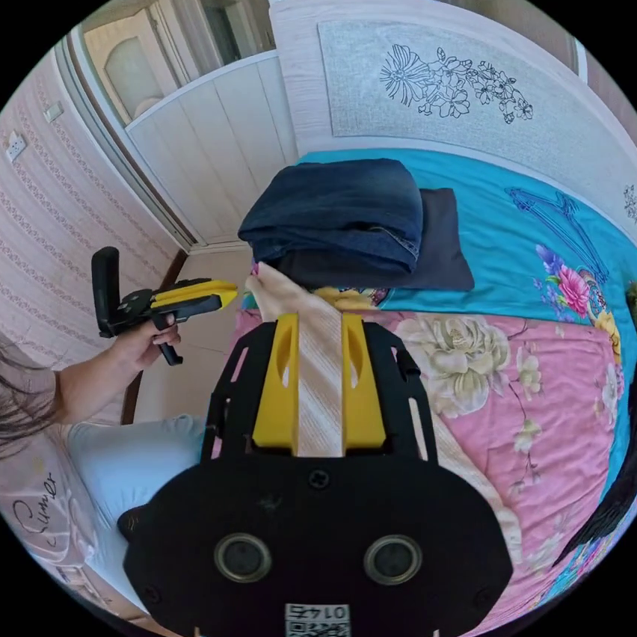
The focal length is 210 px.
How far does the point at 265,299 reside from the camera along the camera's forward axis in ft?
1.47

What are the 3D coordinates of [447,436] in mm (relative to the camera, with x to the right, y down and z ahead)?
(224, 206, 291)

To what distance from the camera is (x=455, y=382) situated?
0.34 metres

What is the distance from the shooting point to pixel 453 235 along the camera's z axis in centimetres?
44.3

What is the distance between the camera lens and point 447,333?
0.39 metres

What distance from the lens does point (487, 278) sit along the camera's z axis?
1.361ft

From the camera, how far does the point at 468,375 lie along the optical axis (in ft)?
1.11

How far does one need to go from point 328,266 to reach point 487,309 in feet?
1.26

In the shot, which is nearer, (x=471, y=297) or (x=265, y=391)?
(x=265, y=391)

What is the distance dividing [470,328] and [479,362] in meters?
0.08

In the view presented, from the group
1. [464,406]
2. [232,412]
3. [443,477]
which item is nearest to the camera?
[443,477]

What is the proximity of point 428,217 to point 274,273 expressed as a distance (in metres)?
0.40

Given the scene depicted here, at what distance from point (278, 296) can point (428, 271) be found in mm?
333

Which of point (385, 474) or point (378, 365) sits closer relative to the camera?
point (385, 474)

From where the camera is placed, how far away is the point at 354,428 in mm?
62

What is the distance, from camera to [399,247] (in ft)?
1.12

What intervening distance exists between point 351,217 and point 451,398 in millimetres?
381

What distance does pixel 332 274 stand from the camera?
1.455ft

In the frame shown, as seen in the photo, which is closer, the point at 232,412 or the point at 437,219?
the point at 232,412

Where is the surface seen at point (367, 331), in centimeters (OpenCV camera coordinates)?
(2.4, 0.6, 10.1)

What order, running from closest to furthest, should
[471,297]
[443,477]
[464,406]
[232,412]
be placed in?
[443,477]
[232,412]
[464,406]
[471,297]

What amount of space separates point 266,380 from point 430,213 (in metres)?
0.56

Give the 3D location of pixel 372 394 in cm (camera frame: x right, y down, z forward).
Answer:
(2.0, 2.8, 7.3)
